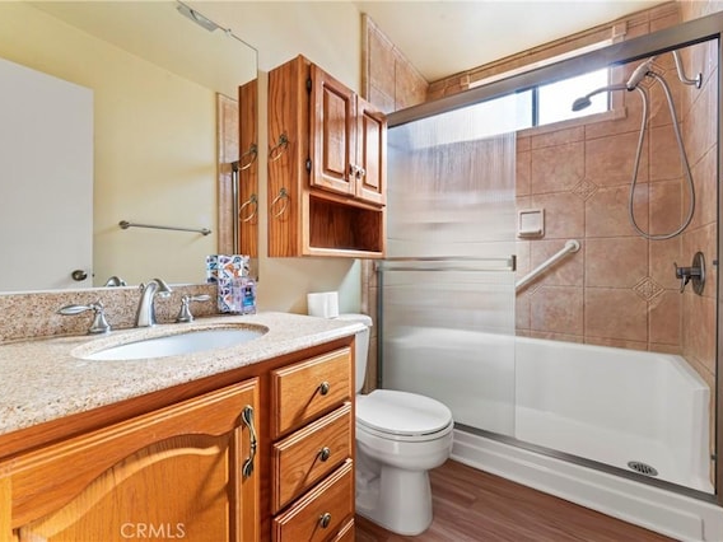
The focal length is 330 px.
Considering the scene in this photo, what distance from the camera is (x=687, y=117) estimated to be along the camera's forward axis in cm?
173

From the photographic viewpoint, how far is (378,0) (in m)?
1.86

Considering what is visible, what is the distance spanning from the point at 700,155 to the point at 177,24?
2.30 m

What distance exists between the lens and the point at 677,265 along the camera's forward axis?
1829 millimetres

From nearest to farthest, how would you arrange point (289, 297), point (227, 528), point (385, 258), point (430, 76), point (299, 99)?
point (227, 528)
point (299, 99)
point (289, 297)
point (385, 258)
point (430, 76)

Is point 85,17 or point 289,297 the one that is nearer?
point 85,17

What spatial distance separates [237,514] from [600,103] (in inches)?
109

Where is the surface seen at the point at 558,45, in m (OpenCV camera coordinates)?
(1.34, -1.54, 2.22)

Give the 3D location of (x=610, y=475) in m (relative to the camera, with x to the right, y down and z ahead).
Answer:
(1.05, 0.86, 1.36)

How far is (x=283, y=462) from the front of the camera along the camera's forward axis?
810 millimetres

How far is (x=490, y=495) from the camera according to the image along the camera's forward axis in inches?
58.6

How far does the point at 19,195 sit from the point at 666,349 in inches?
113

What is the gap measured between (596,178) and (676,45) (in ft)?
3.11

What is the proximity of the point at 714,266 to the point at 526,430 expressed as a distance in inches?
48.1

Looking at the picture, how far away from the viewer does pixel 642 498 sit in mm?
1288

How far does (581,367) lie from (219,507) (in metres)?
2.08

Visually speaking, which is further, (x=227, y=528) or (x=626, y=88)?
(x=626, y=88)

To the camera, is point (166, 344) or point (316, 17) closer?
point (166, 344)

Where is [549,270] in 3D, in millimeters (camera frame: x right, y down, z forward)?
(1292, -4, 2239)

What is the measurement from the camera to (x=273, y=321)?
3.74 ft

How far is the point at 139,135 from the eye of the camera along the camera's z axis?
1062mm

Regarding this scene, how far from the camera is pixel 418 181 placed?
1.92 m

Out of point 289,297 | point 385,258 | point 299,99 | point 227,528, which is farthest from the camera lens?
point 385,258
